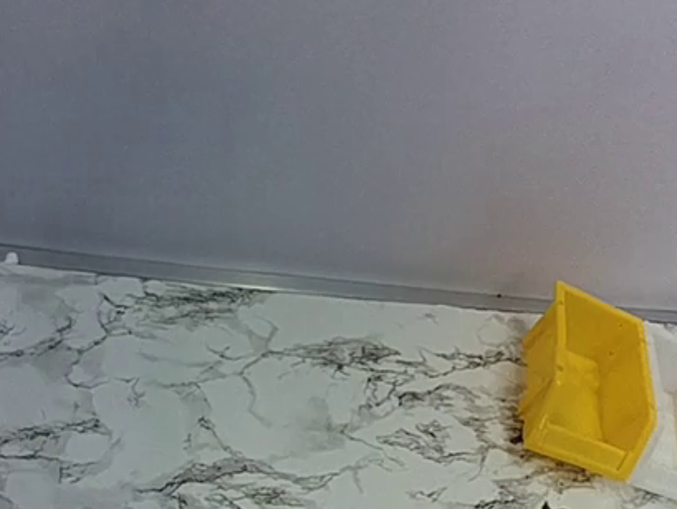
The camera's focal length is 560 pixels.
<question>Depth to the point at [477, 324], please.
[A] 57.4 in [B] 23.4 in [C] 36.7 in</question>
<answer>B</answer>
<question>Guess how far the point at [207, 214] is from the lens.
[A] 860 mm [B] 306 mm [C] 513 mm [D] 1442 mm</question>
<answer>C</answer>
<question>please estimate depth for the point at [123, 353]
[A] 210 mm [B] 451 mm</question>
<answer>B</answer>
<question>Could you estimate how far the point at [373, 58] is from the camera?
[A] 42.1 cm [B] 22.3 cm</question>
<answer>A</answer>
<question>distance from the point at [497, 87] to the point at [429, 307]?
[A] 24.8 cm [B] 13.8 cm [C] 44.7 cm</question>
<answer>A</answer>
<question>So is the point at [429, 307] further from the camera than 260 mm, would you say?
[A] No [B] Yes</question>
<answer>B</answer>
